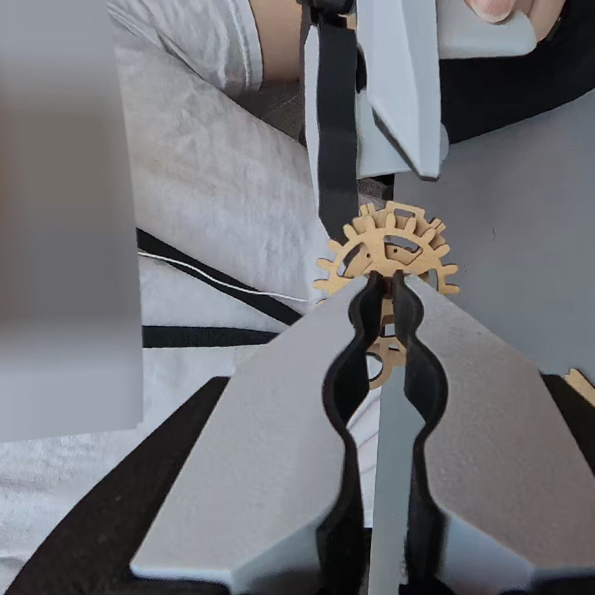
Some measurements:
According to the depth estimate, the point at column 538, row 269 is 0.289 meters from the camera.
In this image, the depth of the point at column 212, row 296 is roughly 0.379 meters.
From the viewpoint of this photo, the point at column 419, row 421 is 0.350 meters away.
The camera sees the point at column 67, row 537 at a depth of 0.073 meters.
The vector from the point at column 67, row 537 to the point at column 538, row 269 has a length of 0.280 meters.
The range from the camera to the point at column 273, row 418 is 0.087 meters.
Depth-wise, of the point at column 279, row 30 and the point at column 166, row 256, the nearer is the point at column 166, row 256.
